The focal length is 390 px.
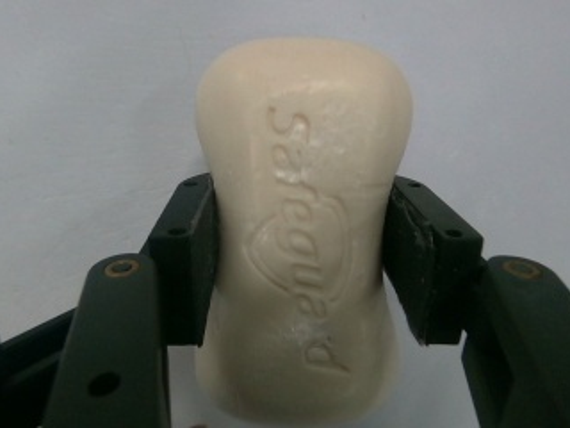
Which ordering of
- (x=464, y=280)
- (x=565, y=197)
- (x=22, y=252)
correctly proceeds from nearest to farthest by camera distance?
(x=464, y=280) → (x=22, y=252) → (x=565, y=197)

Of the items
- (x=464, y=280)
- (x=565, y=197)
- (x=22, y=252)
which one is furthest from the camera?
(x=565, y=197)

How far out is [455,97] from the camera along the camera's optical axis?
128mm

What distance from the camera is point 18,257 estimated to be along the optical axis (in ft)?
0.361

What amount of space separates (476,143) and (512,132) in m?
0.013

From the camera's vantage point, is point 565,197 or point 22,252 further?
point 565,197

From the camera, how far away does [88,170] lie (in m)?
0.114

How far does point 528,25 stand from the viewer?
5.21 inches

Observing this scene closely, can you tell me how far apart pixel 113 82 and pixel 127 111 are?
1.0cm

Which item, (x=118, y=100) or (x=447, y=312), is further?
(x=118, y=100)

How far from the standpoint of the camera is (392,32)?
12.7 cm

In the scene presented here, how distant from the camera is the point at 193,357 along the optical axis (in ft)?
0.338

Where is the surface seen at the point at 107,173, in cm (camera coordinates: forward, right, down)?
(11.5, -5.4, -1.2)

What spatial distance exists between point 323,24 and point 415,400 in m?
0.122

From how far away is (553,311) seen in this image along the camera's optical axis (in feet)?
0.204

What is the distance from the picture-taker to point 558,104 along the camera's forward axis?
132mm

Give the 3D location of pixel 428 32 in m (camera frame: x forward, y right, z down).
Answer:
(0.129, 0.047, -0.060)

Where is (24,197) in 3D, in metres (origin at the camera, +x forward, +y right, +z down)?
(0.112, -0.078, -0.005)

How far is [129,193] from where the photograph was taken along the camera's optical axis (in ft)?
0.377

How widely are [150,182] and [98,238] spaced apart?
0.88 inches

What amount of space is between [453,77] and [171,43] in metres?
0.092

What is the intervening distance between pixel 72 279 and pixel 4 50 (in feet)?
0.239

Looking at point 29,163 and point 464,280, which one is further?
point 29,163
